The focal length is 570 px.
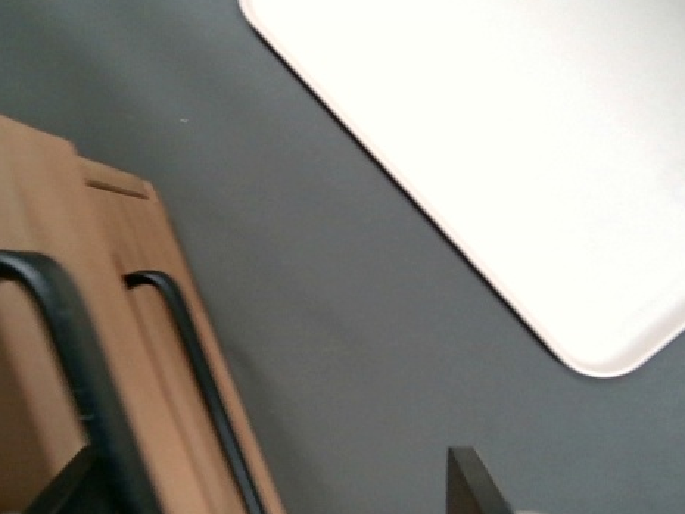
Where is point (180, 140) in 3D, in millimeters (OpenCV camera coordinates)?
(-119, -86, 412)

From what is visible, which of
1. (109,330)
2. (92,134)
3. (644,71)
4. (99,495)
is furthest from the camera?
(92,134)

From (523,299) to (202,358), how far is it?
0.723ft

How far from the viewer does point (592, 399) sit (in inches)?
15.43

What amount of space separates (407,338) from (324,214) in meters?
0.105

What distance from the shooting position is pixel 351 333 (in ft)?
1.328

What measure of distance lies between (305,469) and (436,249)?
0.184m

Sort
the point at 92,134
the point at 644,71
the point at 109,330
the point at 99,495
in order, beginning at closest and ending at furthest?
the point at 99,495 < the point at 109,330 < the point at 644,71 < the point at 92,134

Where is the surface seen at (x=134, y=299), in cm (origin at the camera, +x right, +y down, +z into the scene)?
(-11.1, 2.3, 29.7)

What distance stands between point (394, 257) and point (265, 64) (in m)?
0.166

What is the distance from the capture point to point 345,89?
399mm

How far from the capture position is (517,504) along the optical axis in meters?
0.398

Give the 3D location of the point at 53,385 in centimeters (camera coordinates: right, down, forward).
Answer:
(-9.6, 4.3, 18.3)

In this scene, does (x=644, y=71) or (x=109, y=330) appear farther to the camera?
(x=644, y=71)

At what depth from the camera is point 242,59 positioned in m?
0.407

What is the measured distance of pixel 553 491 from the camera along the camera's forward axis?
39.5cm

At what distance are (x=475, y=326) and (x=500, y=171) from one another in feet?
0.351

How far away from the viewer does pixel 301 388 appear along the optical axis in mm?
409

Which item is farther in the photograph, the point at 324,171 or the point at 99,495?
the point at 324,171

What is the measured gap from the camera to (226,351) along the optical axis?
41.4 cm

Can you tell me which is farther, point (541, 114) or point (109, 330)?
point (541, 114)

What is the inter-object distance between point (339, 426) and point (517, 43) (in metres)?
0.292

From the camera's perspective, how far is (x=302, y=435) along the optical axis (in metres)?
0.409
